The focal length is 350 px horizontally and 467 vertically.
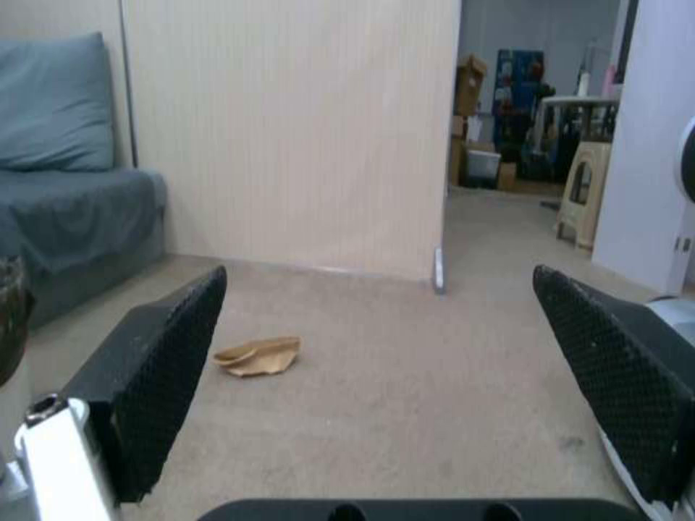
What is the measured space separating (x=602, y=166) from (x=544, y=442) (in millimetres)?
1724

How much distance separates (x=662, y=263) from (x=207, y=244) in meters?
1.976

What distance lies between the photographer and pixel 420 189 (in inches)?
55.25

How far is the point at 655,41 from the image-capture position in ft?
5.073

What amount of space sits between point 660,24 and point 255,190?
6.075 ft

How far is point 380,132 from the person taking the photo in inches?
54.10

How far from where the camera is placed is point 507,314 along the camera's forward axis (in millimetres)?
1154

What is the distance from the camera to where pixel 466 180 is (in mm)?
3974

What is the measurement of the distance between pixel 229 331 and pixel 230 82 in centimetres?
81.1

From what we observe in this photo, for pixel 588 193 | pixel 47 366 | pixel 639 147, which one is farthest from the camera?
pixel 588 193

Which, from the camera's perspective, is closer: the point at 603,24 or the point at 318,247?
the point at 318,247

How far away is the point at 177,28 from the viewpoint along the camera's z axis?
4.528 feet

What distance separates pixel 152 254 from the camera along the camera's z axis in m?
1.530

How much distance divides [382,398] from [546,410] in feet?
1.129

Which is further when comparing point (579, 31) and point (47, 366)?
point (579, 31)

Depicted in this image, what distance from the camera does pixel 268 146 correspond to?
4.768ft

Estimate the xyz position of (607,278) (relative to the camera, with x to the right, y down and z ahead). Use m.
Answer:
(1.161, 0.062, 1.550)

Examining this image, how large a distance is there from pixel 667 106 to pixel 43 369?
2328 millimetres

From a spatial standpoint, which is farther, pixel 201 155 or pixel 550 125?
pixel 550 125

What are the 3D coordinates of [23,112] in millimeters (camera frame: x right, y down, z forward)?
(-1173, -403, 1279)

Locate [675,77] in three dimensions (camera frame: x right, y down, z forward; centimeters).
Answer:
(138.4, -57.8, 146.9)

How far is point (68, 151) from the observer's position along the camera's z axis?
4.305 ft

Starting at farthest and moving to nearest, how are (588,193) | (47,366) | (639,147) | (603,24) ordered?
(603,24) > (588,193) > (639,147) > (47,366)
